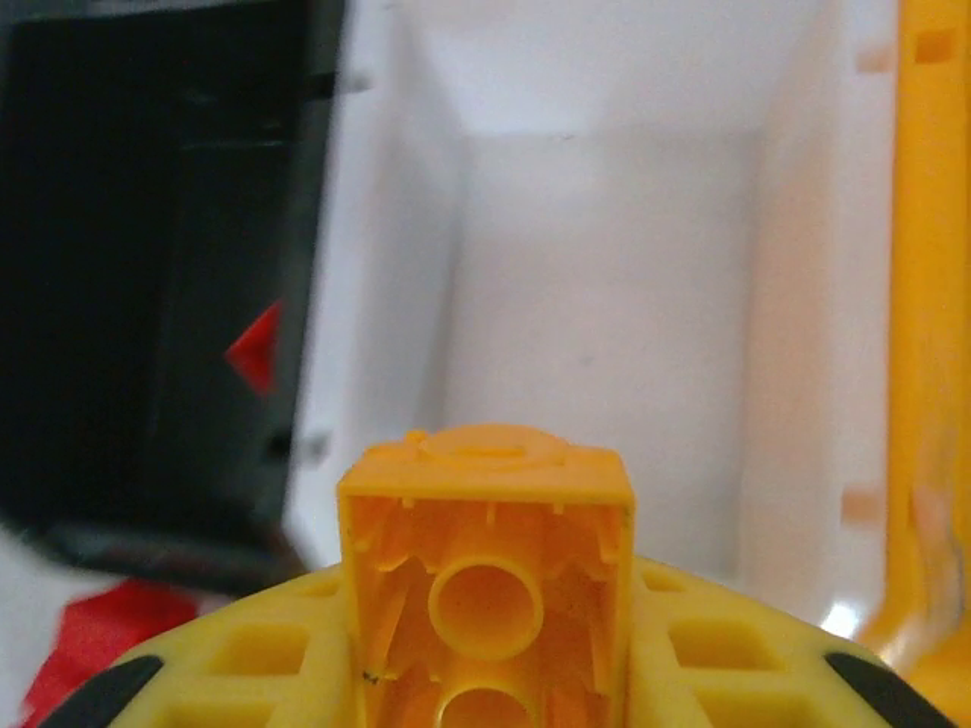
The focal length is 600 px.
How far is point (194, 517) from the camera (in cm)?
21.1
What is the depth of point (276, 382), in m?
0.141
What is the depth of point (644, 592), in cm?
7.6
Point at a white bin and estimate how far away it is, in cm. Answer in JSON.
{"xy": [604, 231], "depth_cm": 20.4}
